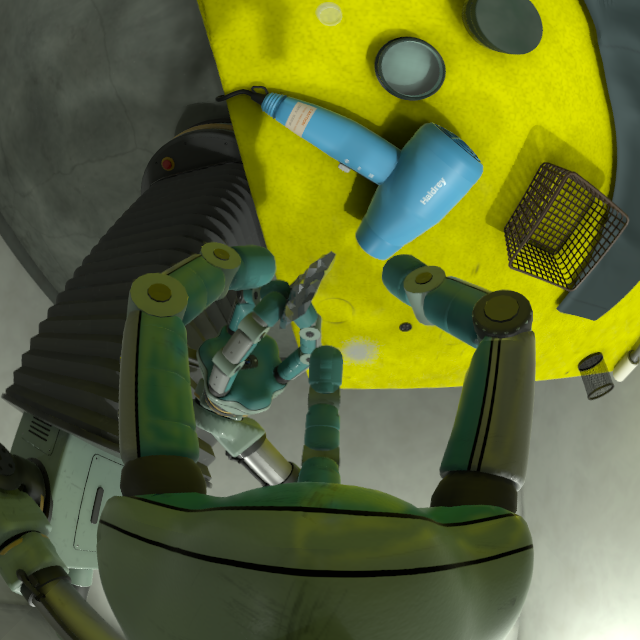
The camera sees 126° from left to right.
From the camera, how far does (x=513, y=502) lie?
3.9 cm

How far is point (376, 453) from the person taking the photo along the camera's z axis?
1530 millimetres

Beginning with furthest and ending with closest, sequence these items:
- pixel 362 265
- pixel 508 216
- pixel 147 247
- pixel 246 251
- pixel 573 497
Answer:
pixel 573 497 → pixel 147 247 → pixel 362 265 → pixel 508 216 → pixel 246 251

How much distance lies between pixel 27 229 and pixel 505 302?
2350 mm

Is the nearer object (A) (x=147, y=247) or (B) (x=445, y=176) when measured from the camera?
(B) (x=445, y=176)

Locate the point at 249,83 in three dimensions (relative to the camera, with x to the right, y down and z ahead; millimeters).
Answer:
(-69, -230, 212)

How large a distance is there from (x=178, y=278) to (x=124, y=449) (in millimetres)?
53

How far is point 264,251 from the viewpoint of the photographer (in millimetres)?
117

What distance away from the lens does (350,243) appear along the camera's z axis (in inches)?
14.31

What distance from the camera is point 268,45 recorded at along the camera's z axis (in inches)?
7.11

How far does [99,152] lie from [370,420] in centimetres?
200.8

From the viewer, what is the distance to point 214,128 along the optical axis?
0.702m

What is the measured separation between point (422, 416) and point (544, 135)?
167.1cm

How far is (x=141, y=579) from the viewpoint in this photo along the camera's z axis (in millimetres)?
24

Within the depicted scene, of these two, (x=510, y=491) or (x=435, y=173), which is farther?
(x=435, y=173)

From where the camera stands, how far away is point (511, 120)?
0.205 m

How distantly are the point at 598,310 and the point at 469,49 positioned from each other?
19.57 inches

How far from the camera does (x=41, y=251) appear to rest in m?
1.320

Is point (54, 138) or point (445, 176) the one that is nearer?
point (445, 176)

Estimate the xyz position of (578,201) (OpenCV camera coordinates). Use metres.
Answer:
(0.334, -0.153, 0.249)

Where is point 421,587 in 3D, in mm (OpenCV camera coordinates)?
(10, 27, 19)

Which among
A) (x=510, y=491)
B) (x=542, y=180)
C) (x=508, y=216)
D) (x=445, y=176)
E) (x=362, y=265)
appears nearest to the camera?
(x=510, y=491)

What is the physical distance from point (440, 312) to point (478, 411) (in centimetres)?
4.0
